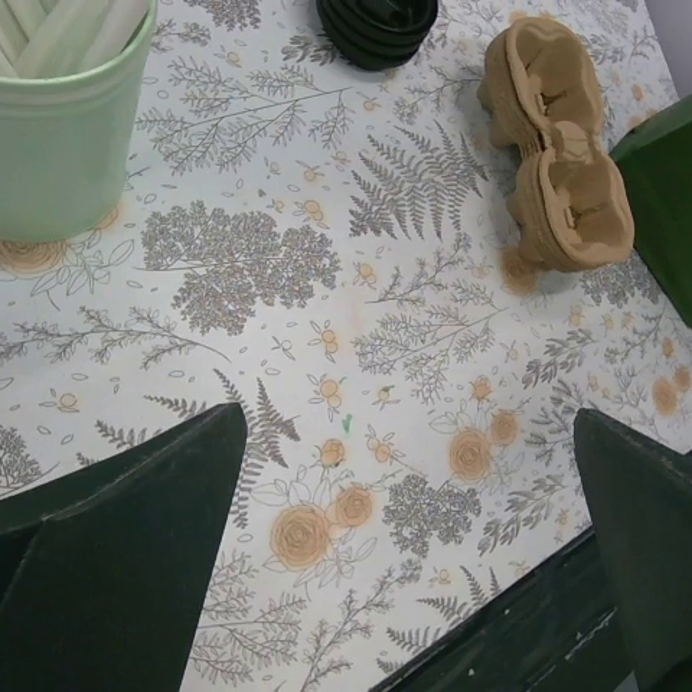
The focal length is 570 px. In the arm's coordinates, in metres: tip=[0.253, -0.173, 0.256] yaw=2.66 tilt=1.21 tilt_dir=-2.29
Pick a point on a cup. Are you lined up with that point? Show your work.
Cup: at (43, 140)
Going straight down, the gripper lands at: (201, 465)
Offset right in the image ≈ -0.100 m
Offset up in the image ≈ 0.116 m
Image right, in the arm's axes = (cos(yaw), sin(yaw)) = (cos(2.66), sin(2.66)) = (-0.886, 0.463)
Image up, in the arm's axes = (-sin(yaw), cos(yaw)) = (-0.463, -0.886)
Move = offset right × image right + offset up × image up = -0.100 × (-0.886, 0.463) + 0.116 × (-0.463, -0.886) = (0.035, -0.149) m
Goal = tip + move = (0.253, -0.173) + (0.035, -0.149) = (0.288, -0.322) m
Length of the move = √(0.035² + (-0.149)²) = 0.153 m
Lined up (within 0.02 m)? 0.153 ≥ 0.02, so no
